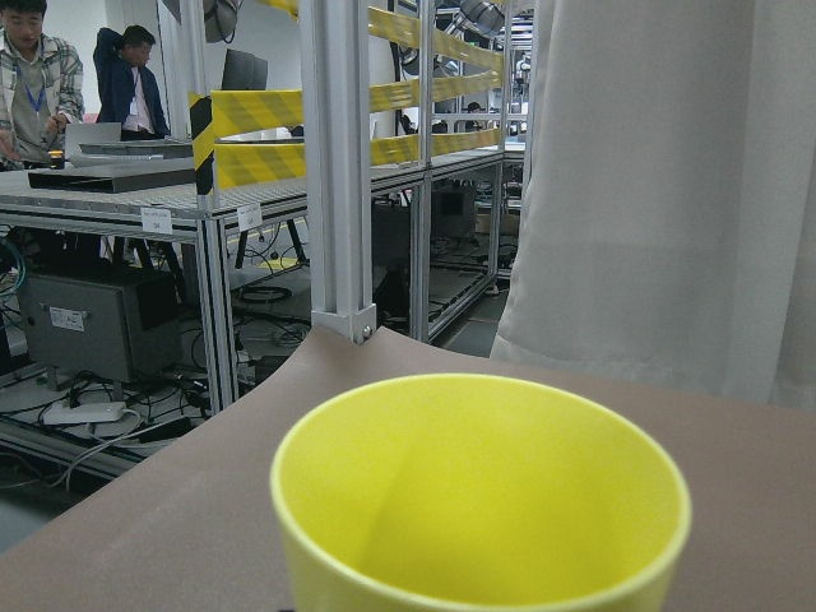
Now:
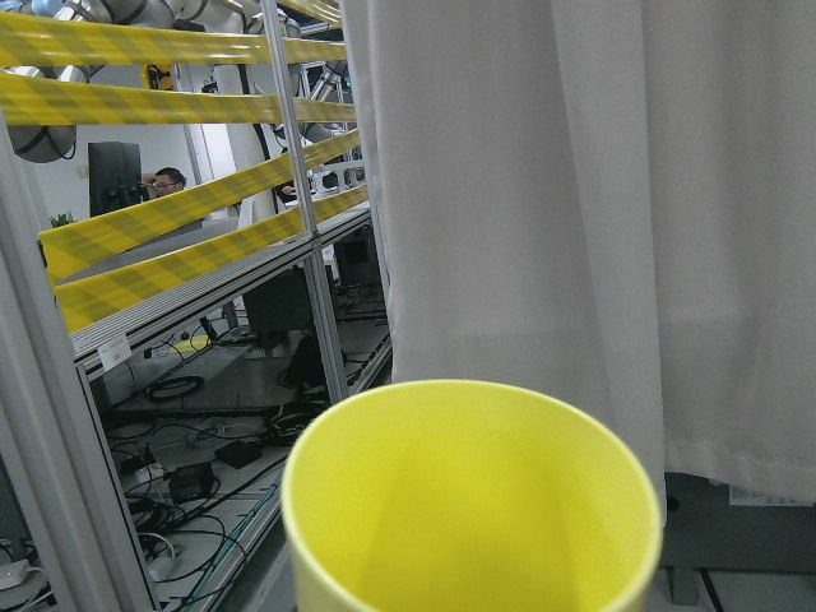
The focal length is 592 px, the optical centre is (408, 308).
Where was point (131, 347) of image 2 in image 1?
[263, 217]
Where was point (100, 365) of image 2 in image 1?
[236, 224]
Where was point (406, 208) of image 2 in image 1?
[566, 102]
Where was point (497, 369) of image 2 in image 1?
[619, 277]
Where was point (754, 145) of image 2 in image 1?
out of view
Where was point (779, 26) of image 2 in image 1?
out of view
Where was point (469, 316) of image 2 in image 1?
[603, 221]
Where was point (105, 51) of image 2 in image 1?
out of view
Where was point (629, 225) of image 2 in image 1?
[794, 140]
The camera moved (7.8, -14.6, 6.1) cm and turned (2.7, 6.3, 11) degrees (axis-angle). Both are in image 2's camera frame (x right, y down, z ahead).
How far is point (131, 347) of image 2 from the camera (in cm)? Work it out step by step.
In image 1: (263, 217)
Lens distortion: small
Without the rotation = (263, 217) rotated by (-2.7, -6.3, -11) degrees = (180, 279)
Parallax in y = 279 − 347 = -68 px
Pixels from centre = 279 − 308 = -29 px
Depth = (focal length × move down − pixels from centre × move ahead) ÷ parallax = (592 × (-14.6) − (-29) × 6.1) ÷ (-68) = (-8643.2 − (-176.9)) ÷ (-68) = -8466.3 ÷ (-68) = 124.5 cm
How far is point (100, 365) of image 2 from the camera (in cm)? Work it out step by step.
In image 1: (236, 224)
Lens distortion: small
Without the rotation = (236, 224) rotated by (-2.7, -6.3, -11) degrees = (153, 291)
Parallax in y = 291 − 365 = -74 px
Pixels from centre = 291 − 308 = -17 px
Depth = (focal length × move down − pixels from centre × move ahead) ÷ parallax = (592 × (-14.6) − (-17) × 6.1) ÷ (-74) = (-8643.2 − (-103.7)) ÷ (-74) = -8539.5 ÷ (-74) = 115.4 cm
